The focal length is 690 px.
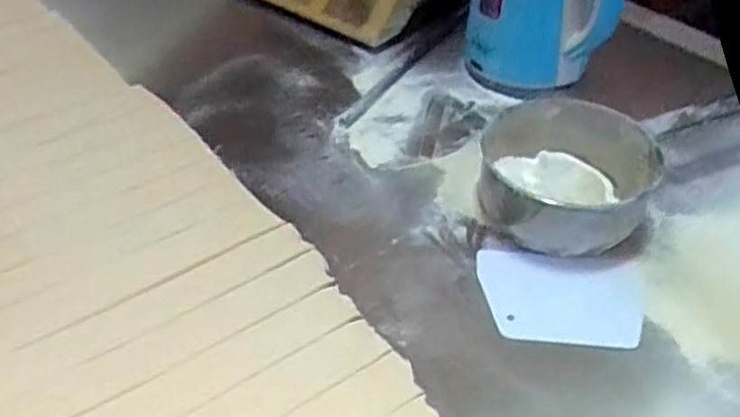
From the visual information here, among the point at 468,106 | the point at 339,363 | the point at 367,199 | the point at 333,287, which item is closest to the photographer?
the point at 339,363

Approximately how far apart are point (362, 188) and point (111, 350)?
0.297 meters

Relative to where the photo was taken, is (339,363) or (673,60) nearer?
(339,363)

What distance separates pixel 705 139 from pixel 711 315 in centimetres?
26.2

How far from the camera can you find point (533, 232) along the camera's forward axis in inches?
25.63

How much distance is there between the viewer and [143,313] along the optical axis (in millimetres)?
607

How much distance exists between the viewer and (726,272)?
0.648m

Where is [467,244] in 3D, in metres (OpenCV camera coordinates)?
(0.096, 0.035, 0.676)

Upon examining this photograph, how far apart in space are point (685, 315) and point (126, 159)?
23.14 inches

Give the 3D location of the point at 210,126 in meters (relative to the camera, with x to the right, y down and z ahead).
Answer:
(-0.187, -0.096, 0.807)

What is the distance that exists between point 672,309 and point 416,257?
0.764 ft

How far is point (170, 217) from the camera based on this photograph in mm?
678

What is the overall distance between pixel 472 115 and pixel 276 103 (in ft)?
0.799

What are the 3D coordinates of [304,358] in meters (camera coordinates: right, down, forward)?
(-0.054, 0.123, 0.563)

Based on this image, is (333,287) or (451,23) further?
(451,23)

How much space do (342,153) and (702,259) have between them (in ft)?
1.263

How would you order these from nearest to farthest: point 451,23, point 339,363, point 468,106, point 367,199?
point 339,363 < point 367,199 < point 468,106 < point 451,23

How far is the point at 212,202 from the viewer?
70.1cm

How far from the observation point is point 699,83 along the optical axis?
1.043 metres

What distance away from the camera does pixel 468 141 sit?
2.613 feet

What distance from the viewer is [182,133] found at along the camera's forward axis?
31.32 inches

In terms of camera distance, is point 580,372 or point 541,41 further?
point 541,41

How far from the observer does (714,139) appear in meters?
0.786
